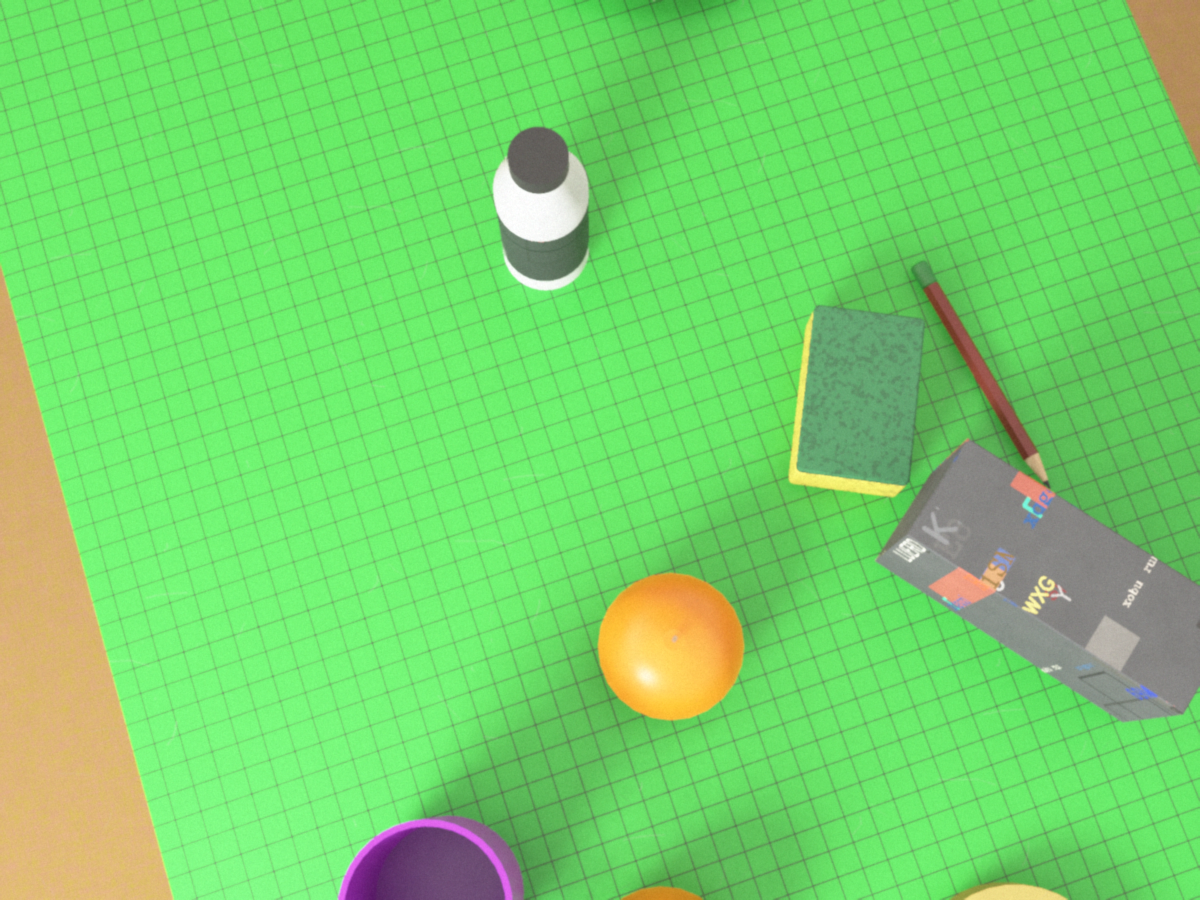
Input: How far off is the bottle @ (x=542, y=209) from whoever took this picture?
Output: 31.1 inches
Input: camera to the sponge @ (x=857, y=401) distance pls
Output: 33.2 inches
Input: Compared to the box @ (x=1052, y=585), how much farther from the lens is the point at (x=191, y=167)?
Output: 5.5 inches
